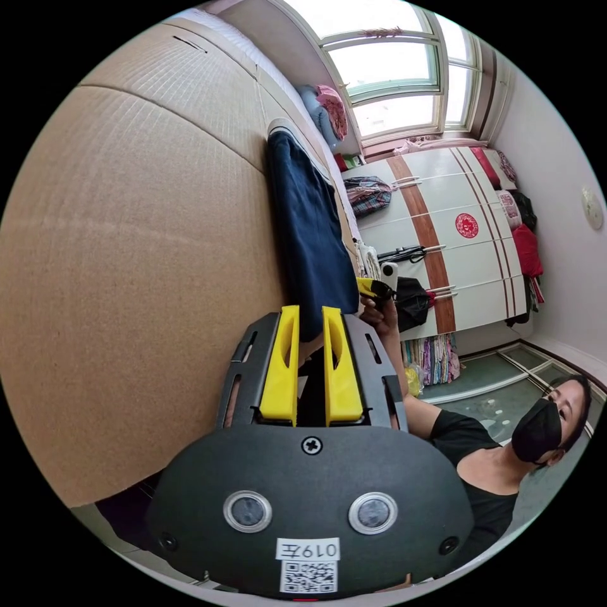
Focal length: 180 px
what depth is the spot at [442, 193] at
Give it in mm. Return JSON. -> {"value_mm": 2011}
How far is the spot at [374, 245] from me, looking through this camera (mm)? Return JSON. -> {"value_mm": 2657}
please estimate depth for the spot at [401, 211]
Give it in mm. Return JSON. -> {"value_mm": 2381}
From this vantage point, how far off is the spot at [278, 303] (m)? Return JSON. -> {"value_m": 0.251}
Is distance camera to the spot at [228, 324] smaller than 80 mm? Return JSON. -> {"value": false}
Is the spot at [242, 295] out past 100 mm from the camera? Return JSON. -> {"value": true}
